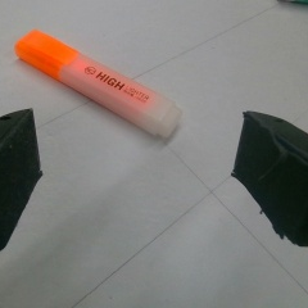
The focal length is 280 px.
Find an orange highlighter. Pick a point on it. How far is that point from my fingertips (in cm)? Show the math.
Where the fingertips would meet: pixel (131, 141), depth ~ 10.8 cm
Orange highlighter: pixel (99, 84), depth ~ 17.5 cm
Forward = object depth - fingertip depth = 17.5 - 10.8 = 6.7 cm
Right of the fingertips ~ -1.7 cm
Down from the fingertips ~ -3.9 cm
Straight-line distance = sqrt(forward**2 + right**2 + down**2) = sqrt(6.7**2 + (-1.7)**2 + (-3.9)**2) = 7.9 cm
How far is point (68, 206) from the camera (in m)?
0.147
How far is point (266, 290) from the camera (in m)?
0.135
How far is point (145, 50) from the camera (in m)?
0.213
